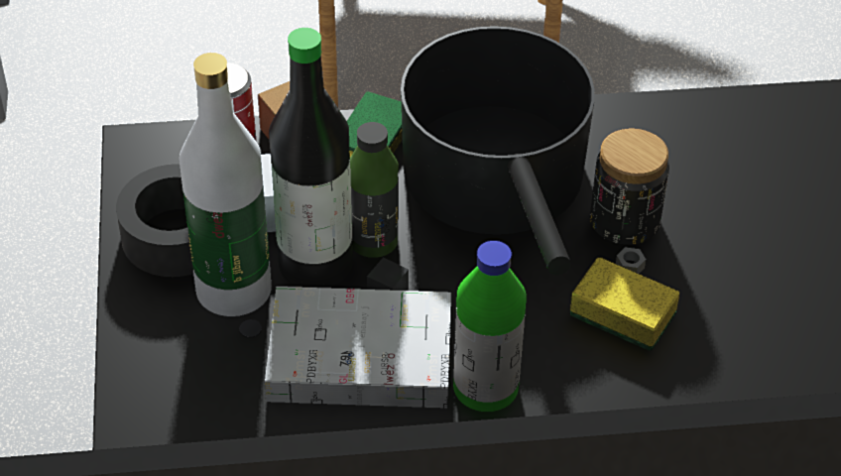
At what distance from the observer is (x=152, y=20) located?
3305 millimetres

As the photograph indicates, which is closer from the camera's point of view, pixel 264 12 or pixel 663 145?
pixel 663 145

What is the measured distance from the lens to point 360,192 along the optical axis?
1.71 m

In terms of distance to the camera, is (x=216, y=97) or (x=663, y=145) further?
(x=663, y=145)

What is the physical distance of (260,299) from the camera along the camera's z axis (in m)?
1.73

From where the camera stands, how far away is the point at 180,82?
3.19 metres

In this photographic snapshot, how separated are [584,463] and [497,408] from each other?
1.525 ft

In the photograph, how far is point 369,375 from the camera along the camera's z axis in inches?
64.40

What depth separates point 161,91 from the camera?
10.399 ft

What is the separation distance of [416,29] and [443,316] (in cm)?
167.9

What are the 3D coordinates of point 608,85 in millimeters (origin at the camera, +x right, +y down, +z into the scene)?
(346, -281, 3193)

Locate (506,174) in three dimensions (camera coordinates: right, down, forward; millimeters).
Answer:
(86, -64, 1735)

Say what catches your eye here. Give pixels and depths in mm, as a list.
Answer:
- bottle [224, 199]: 1603 mm

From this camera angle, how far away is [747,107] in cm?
193.9

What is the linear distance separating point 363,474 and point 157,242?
0.62 metres

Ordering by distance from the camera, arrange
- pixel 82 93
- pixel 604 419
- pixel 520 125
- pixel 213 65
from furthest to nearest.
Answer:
pixel 82 93, pixel 520 125, pixel 213 65, pixel 604 419

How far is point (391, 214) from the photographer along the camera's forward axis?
5.723 ft

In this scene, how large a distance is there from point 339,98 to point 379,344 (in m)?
1.55
